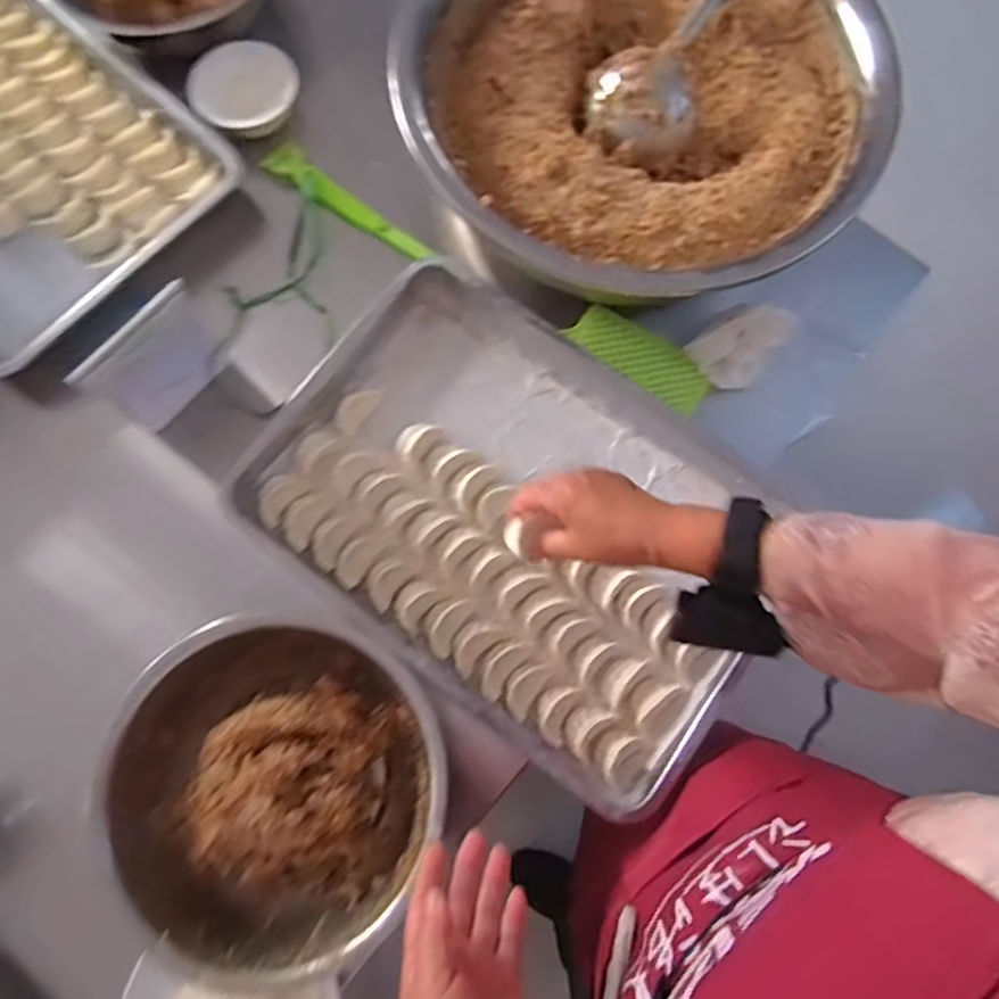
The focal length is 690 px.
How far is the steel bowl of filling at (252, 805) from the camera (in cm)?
60.1
